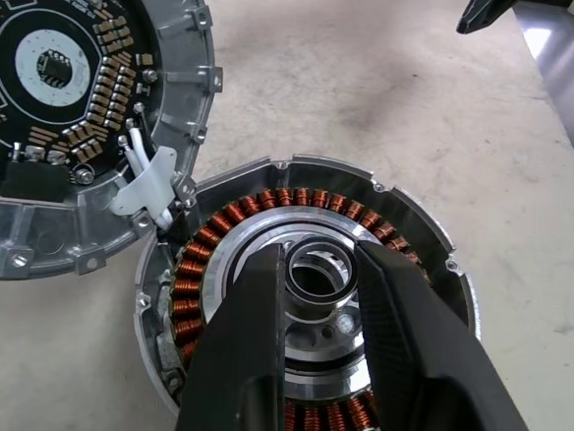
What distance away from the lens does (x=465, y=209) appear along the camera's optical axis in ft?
0.55

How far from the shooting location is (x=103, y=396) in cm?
11.3

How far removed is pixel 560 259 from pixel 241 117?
0.15 metres

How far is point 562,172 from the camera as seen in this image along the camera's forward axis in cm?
18.4

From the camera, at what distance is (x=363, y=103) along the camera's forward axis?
7.88 inches

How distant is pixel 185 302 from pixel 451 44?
0.22 meters

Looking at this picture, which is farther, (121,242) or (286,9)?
(286,9)

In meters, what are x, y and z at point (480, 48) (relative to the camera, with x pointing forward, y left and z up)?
(0.236, -0.117, 0.101)

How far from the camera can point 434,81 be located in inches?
8.47

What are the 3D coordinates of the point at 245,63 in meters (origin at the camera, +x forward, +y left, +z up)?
(0.210, 0.023, 0.083)

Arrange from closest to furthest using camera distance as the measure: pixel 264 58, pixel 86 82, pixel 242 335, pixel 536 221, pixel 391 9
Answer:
pixel 242 335, pixel 86 82, pixel 536 221, pixel 264 58, pixel 391 9

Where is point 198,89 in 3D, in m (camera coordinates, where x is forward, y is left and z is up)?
(0.112, 0.026, 0.037)

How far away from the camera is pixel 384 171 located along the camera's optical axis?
0.576 feet

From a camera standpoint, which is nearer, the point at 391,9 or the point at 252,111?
the point at 252,111

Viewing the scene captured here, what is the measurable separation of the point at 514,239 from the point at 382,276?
111mm

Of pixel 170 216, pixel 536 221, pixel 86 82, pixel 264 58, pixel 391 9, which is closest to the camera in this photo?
pixel 86 82

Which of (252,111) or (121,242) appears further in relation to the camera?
(252,111)

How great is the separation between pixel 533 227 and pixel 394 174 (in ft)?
0.20

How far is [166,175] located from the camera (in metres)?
0.11

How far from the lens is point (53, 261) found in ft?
0.29

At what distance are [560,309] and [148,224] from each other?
153mm

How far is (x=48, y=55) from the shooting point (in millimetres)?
82

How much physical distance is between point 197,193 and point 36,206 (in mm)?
45
